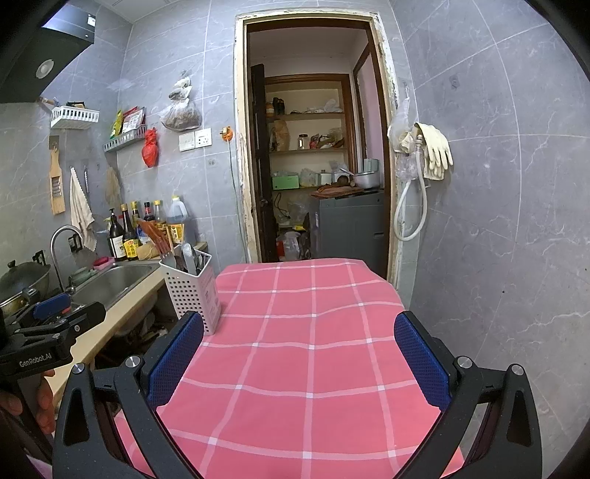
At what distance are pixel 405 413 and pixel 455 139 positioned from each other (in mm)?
851

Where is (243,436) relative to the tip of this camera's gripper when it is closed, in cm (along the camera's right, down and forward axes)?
(-6.4, 18.8, 6.4)

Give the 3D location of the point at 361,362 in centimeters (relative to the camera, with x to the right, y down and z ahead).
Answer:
(10.2, 18.1, 31.5)

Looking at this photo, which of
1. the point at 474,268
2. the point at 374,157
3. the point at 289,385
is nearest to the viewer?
the point at 289,385

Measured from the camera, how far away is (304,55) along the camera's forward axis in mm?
1680

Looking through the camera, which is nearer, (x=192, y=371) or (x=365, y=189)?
(x=192, y=371)

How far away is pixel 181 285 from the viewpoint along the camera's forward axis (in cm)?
37.4

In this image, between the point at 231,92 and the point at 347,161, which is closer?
the point at 231,92

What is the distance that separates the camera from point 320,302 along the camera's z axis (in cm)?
50.8

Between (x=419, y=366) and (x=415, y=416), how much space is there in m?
0.230

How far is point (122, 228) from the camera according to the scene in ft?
2.770

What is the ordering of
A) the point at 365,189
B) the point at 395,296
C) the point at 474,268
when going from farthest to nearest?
the point at 365,189
the point at 474,268
the point at 395,296

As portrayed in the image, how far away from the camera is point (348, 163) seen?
2129 millimetres

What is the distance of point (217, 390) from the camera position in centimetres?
26.7

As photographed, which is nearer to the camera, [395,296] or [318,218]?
[395,296]

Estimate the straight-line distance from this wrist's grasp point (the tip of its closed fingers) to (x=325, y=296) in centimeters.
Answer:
41.7

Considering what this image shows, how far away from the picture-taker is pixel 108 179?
85.2cm

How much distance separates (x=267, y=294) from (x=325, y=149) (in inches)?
76.51

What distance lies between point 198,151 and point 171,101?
334mm

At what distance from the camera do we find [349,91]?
1809mm

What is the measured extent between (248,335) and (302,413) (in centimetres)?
21.0

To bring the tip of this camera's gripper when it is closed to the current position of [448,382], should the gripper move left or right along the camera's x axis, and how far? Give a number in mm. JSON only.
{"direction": "right", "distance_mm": 52}

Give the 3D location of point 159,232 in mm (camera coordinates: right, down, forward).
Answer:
(-592, -66, 851)

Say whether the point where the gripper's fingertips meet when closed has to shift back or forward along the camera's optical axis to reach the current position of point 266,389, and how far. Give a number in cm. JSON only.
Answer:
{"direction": "forward", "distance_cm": 14.4}

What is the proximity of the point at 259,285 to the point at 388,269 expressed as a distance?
80.0 centimetres

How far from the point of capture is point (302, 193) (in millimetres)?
2237

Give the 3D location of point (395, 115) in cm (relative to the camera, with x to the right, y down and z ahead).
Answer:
(45.3, -60.3, 83.2)
